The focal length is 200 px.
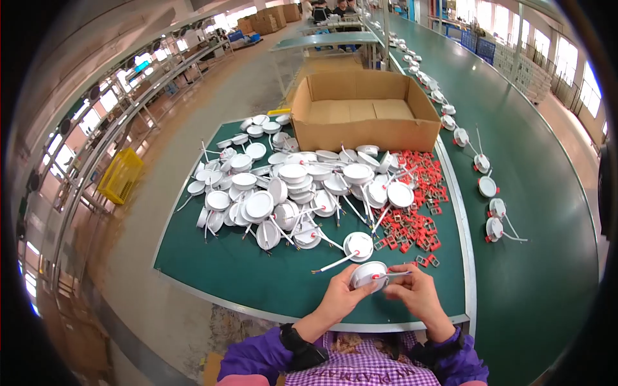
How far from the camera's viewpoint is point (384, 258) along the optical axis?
0.429 m

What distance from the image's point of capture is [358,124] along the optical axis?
0.516 metres

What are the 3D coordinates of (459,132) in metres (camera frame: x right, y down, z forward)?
(0.556, -0.220, 0.576)

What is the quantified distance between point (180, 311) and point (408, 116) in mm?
1966

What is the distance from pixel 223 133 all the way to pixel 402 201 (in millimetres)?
815

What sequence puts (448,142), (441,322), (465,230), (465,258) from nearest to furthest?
(441,322) → (465,258) → (465,230) → (448,142)

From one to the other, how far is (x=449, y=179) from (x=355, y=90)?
0.548m

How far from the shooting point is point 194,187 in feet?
2.025

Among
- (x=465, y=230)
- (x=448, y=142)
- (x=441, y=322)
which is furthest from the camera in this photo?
(x=448, y=142)

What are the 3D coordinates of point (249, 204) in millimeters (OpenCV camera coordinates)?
(-157, 36, 473)

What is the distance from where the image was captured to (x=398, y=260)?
41.7 cm

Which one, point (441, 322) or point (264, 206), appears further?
point (264, 206)

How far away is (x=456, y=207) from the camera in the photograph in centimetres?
46.7

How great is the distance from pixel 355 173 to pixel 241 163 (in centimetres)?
34.6

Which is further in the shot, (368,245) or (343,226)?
(343,226)

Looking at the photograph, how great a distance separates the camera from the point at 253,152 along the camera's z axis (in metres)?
0.673

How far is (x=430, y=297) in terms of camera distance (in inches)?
9.85

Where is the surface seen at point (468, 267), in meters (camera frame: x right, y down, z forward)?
(0.403, 0.201, 0.368)

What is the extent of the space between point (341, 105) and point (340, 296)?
74.0cm

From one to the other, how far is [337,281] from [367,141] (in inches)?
16.60

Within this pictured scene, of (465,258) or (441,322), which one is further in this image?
(465,258)

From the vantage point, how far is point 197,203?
0.621m

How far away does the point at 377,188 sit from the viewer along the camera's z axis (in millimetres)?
484
